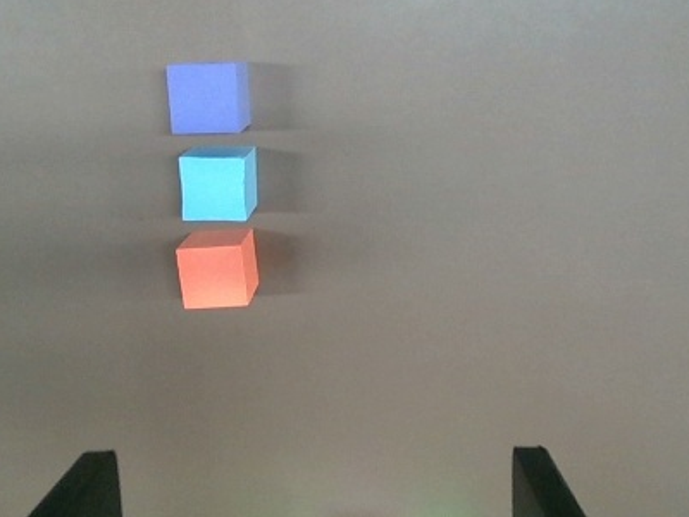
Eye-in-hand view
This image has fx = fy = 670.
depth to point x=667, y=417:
720mm
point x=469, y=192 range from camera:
646mm
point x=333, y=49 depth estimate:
607mm
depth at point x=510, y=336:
697mm
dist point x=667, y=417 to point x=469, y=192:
337mm
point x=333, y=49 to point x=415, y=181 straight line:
149mm
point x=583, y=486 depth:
755mm
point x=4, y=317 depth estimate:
719mm
